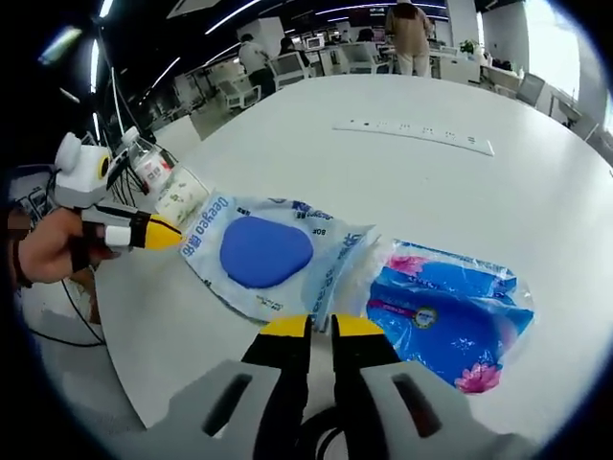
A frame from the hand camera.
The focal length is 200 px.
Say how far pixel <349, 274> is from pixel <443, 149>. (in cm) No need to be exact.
Roughly 25 cm.
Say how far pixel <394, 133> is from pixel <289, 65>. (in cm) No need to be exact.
Roughly 270 cm.
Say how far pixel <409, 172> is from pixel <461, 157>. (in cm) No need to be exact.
Roughly 10 cm.
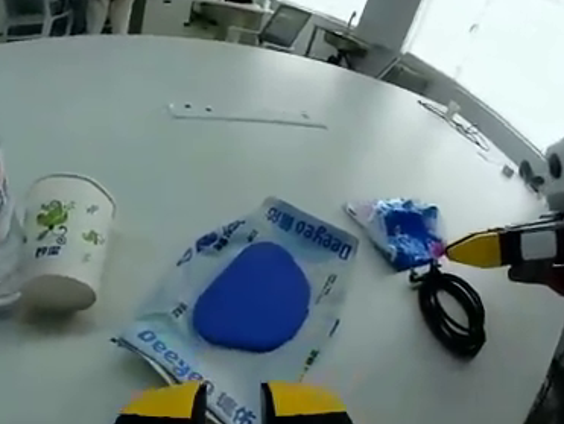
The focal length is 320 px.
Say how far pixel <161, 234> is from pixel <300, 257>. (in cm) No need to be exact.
Roughly 12 cm.
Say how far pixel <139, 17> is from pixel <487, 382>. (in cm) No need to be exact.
Roughly 326 cm.
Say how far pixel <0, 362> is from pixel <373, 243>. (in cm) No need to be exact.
Roughly 37 cm.
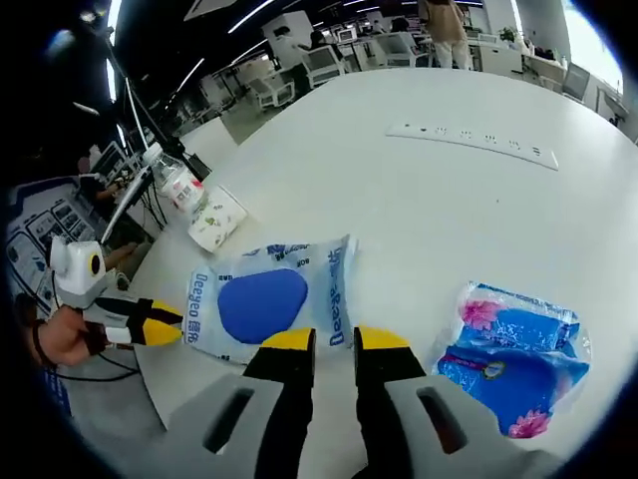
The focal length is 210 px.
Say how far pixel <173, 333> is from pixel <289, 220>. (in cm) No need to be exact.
Roughly 20 cm.
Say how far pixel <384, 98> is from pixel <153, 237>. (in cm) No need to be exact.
Roughly 188 cm.
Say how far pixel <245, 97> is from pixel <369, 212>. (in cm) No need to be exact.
Roughly 540 cm.
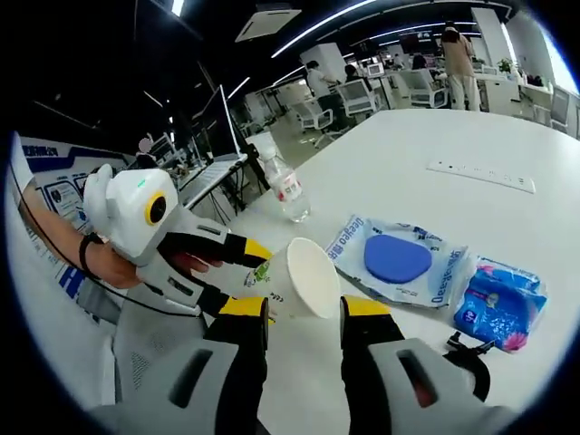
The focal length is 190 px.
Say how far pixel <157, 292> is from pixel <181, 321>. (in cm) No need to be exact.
Roughly 25 cm.
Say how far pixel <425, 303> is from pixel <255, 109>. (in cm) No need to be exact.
Roughly 574 cm.
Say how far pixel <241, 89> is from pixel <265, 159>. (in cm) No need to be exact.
Roughly 558 cm.
